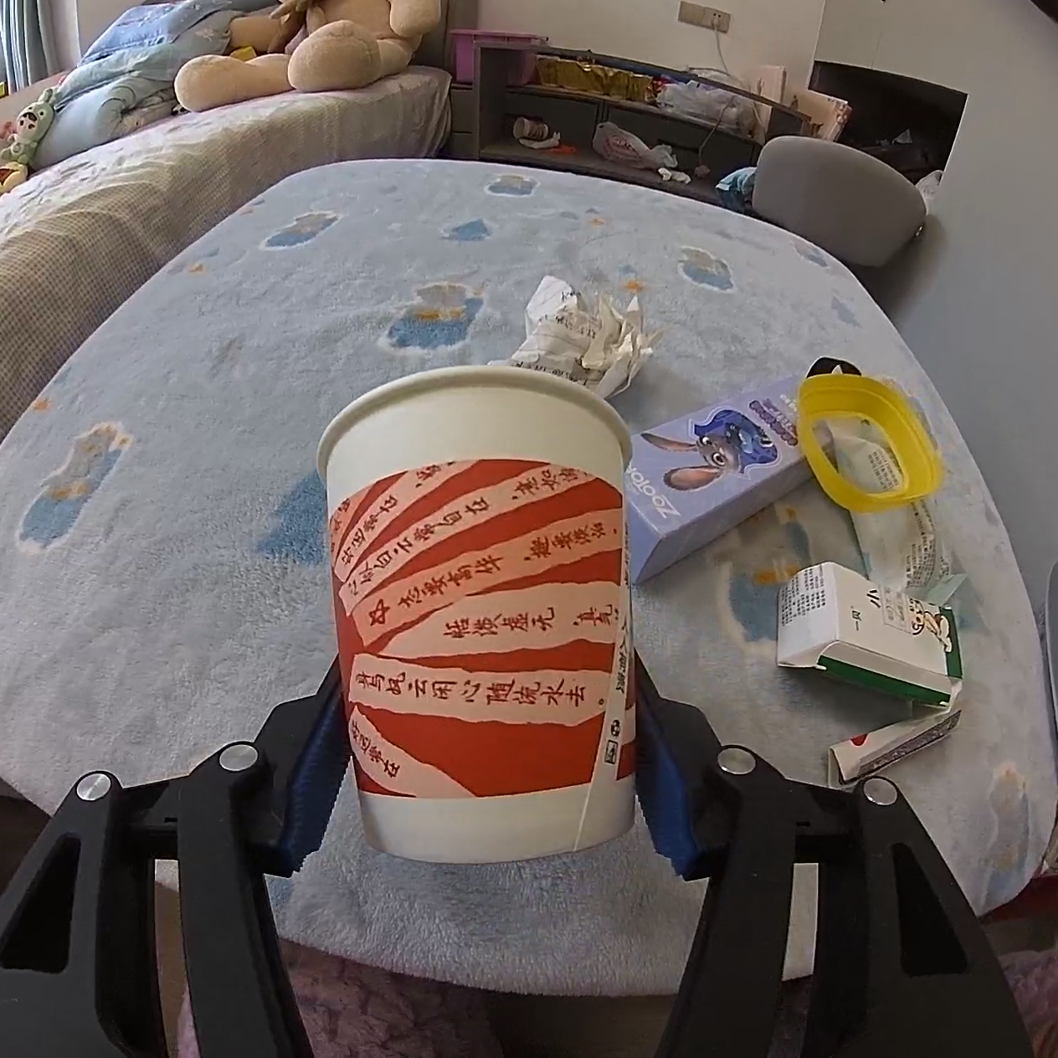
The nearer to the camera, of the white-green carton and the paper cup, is the paper cup.
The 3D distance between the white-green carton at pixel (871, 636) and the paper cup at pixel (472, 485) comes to 17 centimetres.
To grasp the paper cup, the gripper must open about 5 centimetres.
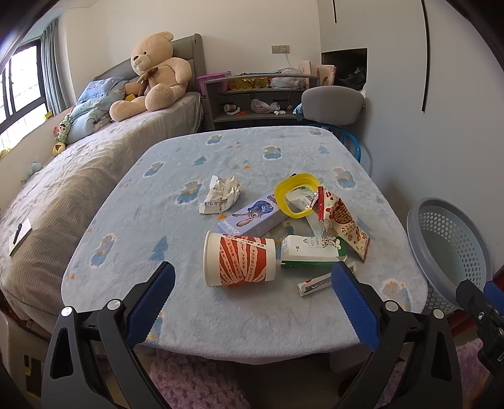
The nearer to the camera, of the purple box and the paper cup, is the paper cup.
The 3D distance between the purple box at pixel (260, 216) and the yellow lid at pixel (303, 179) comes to 9 centimetres.
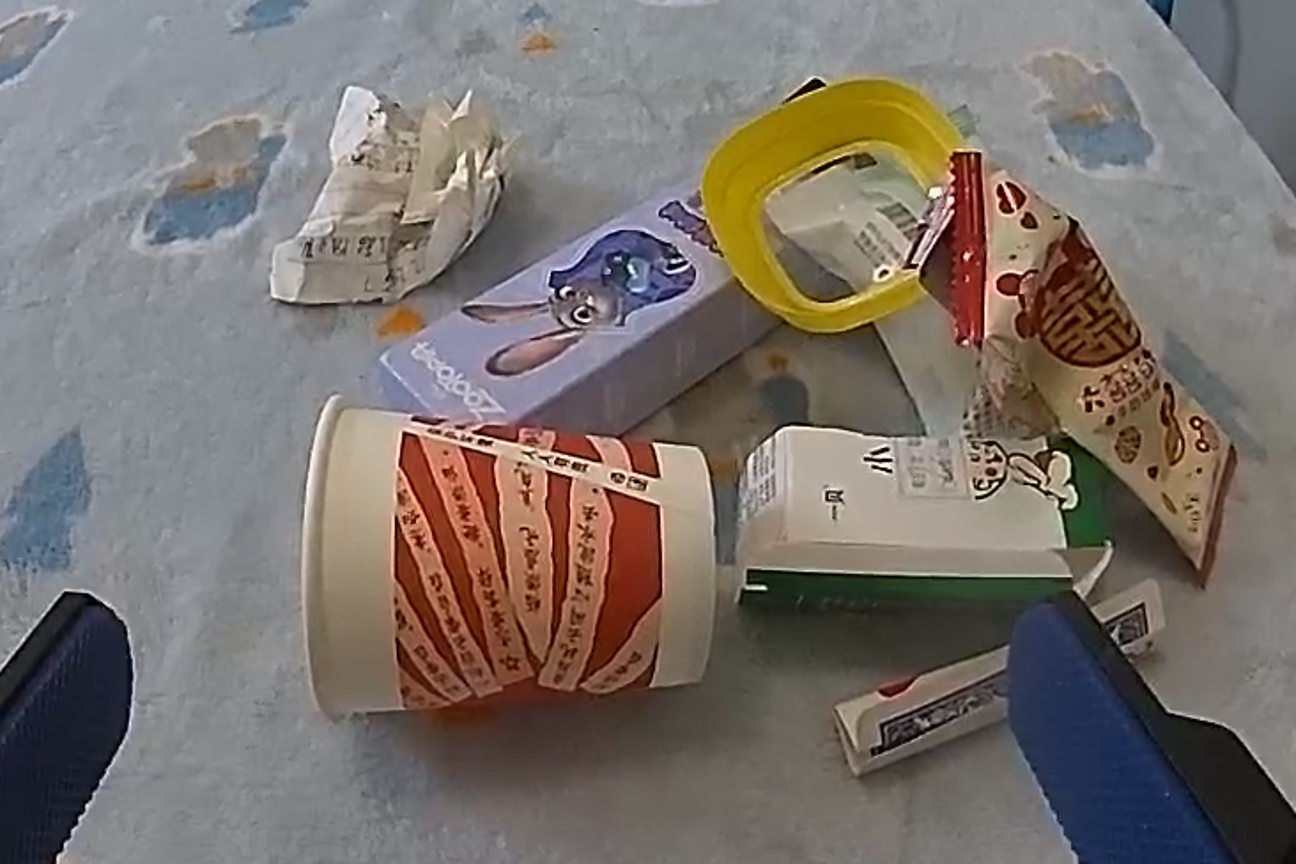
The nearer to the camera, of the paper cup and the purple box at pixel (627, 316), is the paper cup.
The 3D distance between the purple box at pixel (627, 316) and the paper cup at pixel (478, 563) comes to 10 centimetres.
